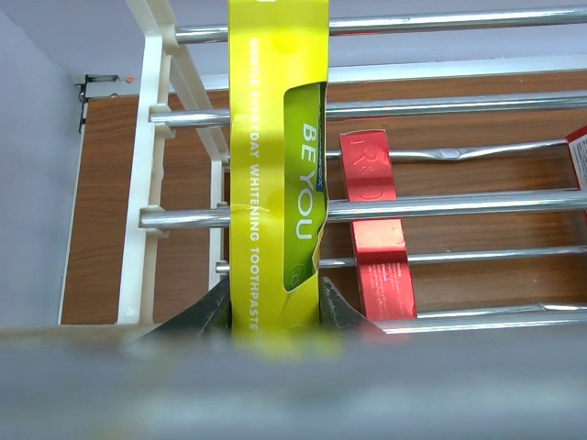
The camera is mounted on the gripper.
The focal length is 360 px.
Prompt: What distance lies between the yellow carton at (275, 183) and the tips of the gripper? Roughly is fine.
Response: My estimate: 0.05 m.

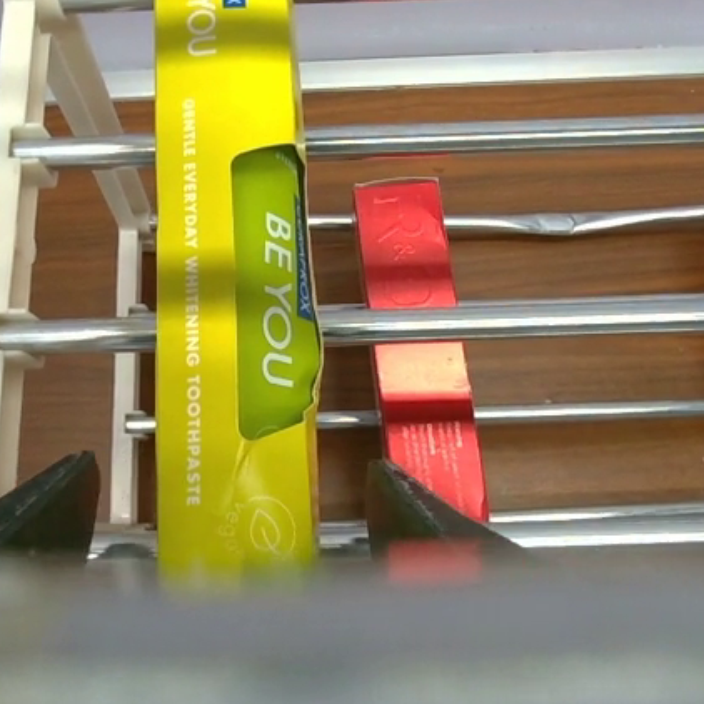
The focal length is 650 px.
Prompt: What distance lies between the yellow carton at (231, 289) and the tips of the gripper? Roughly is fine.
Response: My estimate: 0.04 m.

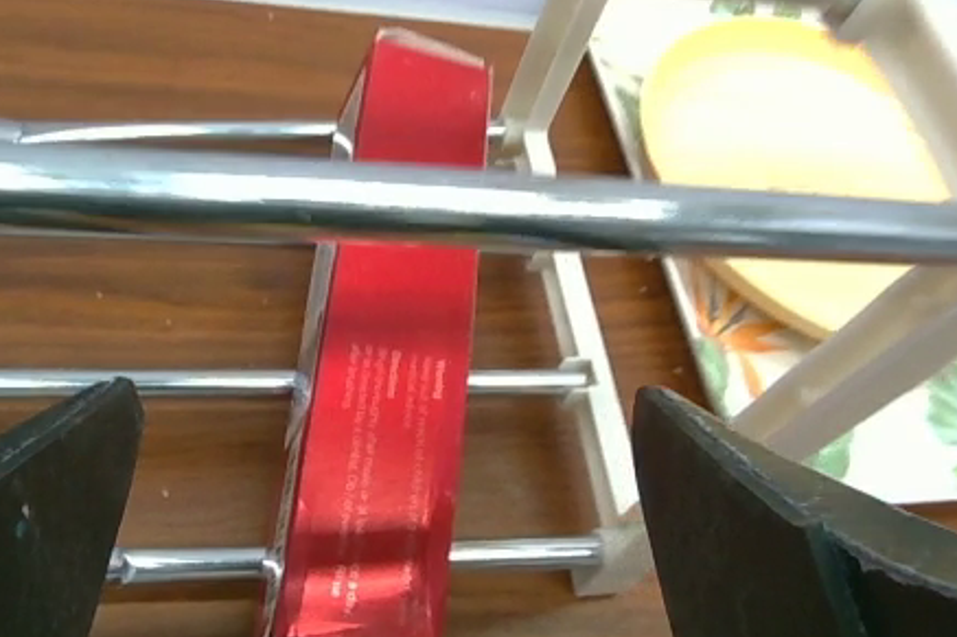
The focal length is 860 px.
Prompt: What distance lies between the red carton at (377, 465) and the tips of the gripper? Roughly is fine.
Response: My estimate: 0.06 m.

